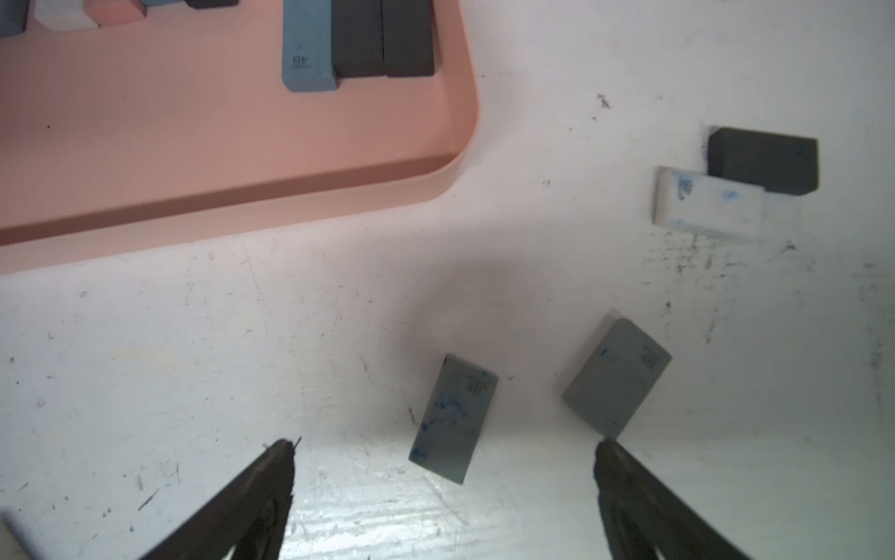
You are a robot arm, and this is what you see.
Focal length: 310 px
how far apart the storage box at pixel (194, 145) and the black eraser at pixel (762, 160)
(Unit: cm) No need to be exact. The distance separating the storage box at pixel (194, 145) and the black eraser at pixel (762, 160) is roughly 28 centimeters.
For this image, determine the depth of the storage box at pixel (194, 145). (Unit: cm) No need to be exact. From the lens, the storage box at pixel (194, 145) is about 16 centimeters away.
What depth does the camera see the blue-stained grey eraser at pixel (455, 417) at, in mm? From the lens, the blue-stained grey eraser at pixel (455, 417) is about 135 millimeters away.
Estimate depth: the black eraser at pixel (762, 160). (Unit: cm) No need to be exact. Measured from the camera, the black eraser at pixel (762, 160) is 15 centimeters away.
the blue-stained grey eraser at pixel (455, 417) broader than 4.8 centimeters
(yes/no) no
